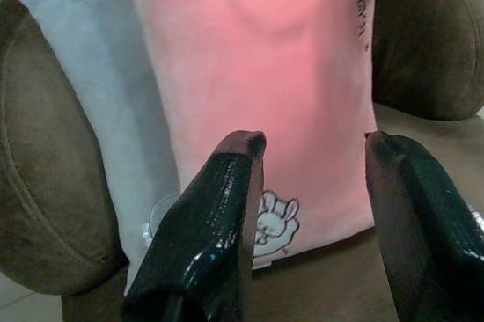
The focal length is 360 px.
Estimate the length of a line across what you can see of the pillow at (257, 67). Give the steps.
True size ≈ 23.1 cm
Opposite edges: (161, 93), (370, 37)
Size in pixels = √((370 − 161)² + (93 − 37)²) = 216 px
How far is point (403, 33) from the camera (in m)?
0.654
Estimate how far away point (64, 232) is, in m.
0.416
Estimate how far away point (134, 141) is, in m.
0.424
